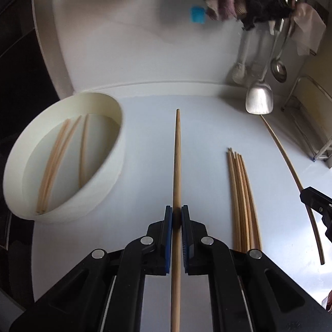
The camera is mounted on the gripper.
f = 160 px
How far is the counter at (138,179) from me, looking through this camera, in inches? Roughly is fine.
10

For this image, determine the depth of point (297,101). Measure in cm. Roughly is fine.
36

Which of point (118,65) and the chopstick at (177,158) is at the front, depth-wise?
chopstick at (177,158)

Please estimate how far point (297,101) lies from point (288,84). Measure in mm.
68

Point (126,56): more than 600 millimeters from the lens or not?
No

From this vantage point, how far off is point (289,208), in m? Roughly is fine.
0.22

